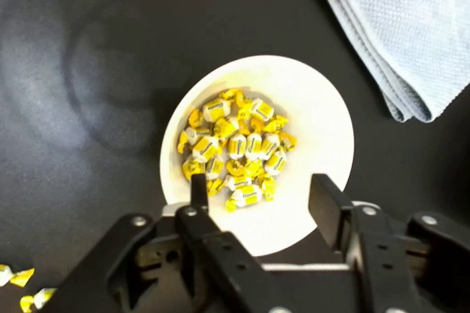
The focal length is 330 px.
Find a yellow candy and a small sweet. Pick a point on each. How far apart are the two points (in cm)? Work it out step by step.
Yellow candy: pixel (196, 117), depth ≈ 29.4 cm
Small sweet: pixel (246, 196), depth ≈ 31.8 cm
Difference in the image plane ≈ 8.6 cm
Depth difference = 31.8 − 29.4 = 2.4 cm
Total distance = √(difference in the image plane² + depth difference²) = √(8.6² + 2.4²) = 8.9 cm
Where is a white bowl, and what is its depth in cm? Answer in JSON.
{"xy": [268, 225], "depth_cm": 30.4}
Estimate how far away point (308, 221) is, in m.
0.29
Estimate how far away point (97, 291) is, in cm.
8.5
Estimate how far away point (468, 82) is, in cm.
35.5
